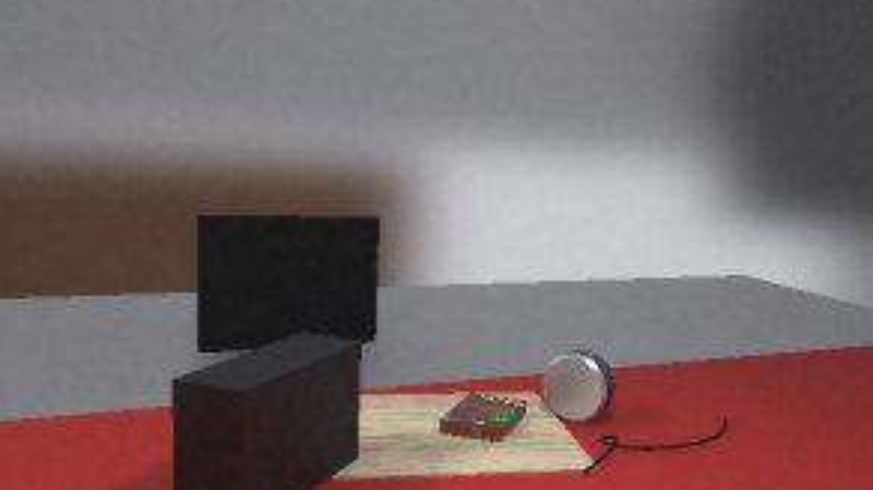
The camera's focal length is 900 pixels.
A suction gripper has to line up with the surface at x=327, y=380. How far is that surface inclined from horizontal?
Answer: 90°
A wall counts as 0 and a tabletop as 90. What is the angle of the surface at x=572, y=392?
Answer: 0°
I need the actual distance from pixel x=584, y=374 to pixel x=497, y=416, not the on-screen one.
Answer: 0.117 meters
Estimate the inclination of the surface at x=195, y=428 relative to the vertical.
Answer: 0°
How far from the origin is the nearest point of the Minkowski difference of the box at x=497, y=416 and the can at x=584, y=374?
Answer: 0.023 meters
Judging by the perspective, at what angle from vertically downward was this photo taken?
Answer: 82°
